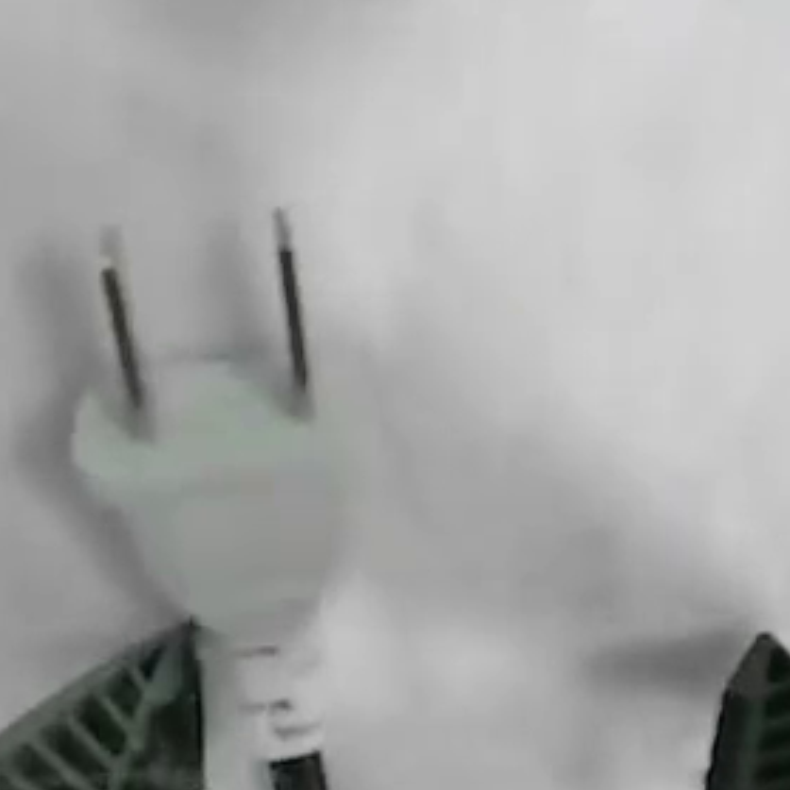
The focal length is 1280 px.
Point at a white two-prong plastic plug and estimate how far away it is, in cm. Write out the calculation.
Location: (213, 460)
Opposite edges: (118, 513), (339, 466)
Size in pixels = √((339 - 118)² + (513 - 466)²) = 226 px
Physical size ≈ 2.1 cm
Distance = focal length · physical size / size in pixels = 1280 · 2.1 / 226 = 11.9 cm
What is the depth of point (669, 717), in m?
0.14
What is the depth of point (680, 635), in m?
0.13
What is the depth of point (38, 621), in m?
0.12
